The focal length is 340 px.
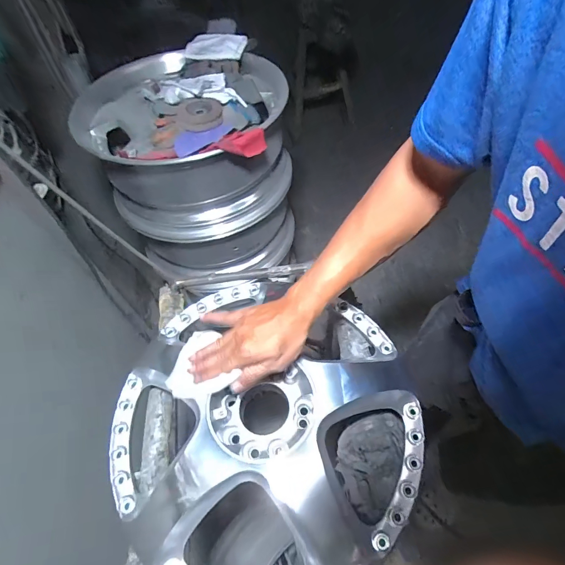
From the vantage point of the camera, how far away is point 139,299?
3.650ft

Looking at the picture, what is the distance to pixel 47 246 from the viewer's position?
66.8 centimetres

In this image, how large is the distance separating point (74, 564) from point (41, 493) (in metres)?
0.14

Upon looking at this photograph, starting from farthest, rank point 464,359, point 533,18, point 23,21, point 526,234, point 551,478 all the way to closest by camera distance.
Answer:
point 551,478
point 23,21
point 464,359
point 526,234
point 533,18

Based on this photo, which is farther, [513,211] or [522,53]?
[513,211]

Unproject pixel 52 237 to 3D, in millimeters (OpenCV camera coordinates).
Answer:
(-460, -91, 676)

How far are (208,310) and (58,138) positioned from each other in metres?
0.82

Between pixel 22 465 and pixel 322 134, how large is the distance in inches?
68.42

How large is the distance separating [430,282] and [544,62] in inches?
49.81

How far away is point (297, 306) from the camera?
0.42 meters

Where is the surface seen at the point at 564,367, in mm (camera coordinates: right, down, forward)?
(241, 72, 289)

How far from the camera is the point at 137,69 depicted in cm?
81.3

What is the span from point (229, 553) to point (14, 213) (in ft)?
2.62

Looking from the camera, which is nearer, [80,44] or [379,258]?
[379,258]

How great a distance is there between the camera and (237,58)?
0.82m

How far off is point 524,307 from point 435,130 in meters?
0.17

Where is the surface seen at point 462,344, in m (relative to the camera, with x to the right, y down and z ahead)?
(0.264, 0.091, 0.494)

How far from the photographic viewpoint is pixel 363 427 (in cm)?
47.4

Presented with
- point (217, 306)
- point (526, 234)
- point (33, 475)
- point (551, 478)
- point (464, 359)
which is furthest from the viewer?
point (551, 478)

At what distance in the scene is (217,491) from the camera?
40.1 centimetres

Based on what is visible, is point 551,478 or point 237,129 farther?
point 551,478

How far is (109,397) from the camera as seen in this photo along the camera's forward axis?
760 mm

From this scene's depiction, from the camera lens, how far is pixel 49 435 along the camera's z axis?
26.73 inches
